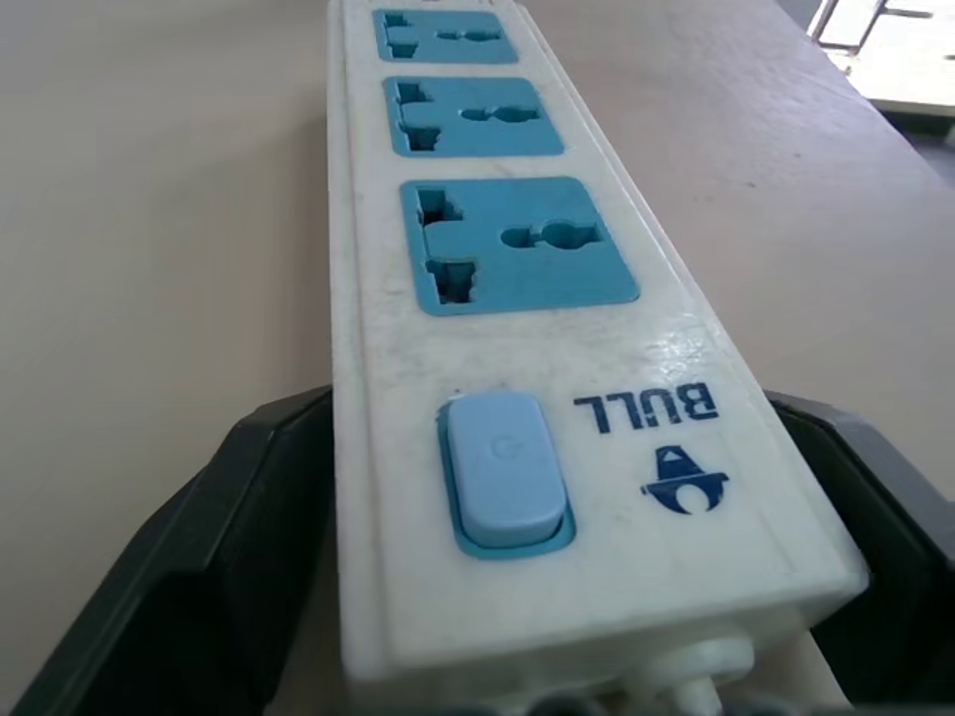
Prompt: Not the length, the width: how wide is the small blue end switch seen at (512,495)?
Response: Just about 1.1 centimeters.

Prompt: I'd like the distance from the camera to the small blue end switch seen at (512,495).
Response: Roughly 6.2 centimeters from the viewpoint.

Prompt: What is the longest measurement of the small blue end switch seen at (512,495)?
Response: About 1.8 centimeters, I think.

